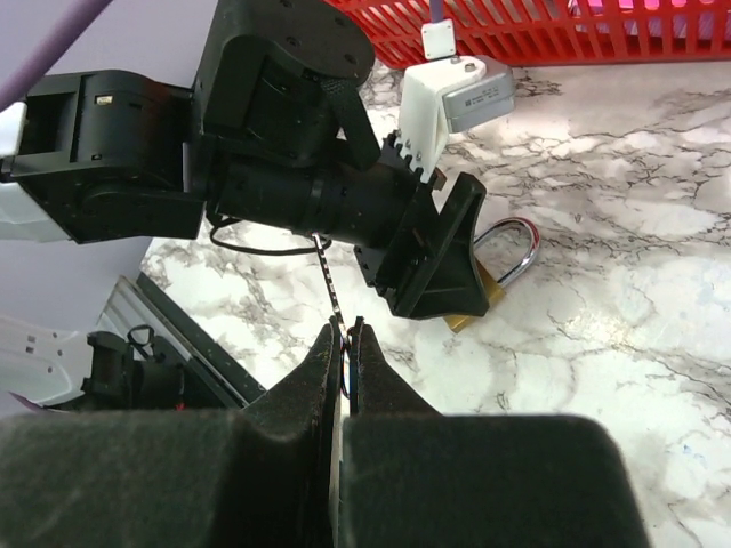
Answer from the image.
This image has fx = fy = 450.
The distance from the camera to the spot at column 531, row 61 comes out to 15.3in.
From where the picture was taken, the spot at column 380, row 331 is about 16.5in away.
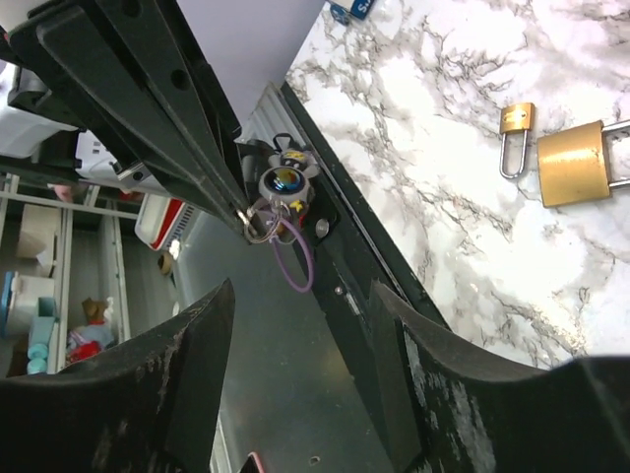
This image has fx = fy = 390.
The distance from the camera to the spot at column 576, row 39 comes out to 13.9in.
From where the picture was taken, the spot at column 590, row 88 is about 13.4in away.
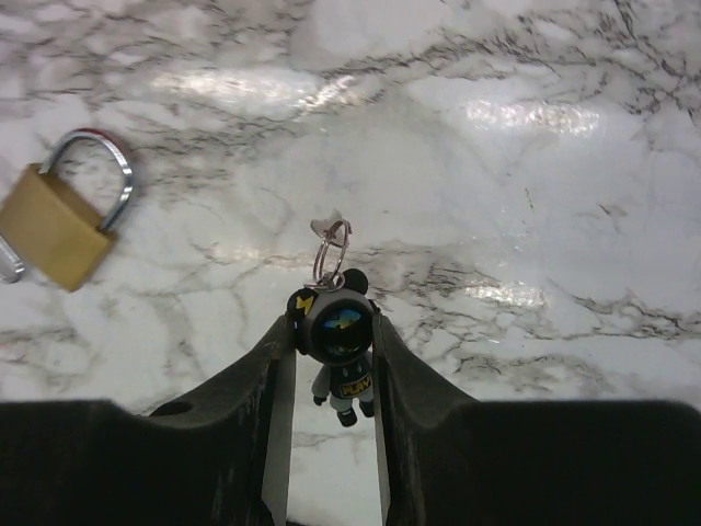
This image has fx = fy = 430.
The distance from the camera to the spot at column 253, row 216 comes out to 9.9in.
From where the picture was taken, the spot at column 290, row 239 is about 9.9in away.
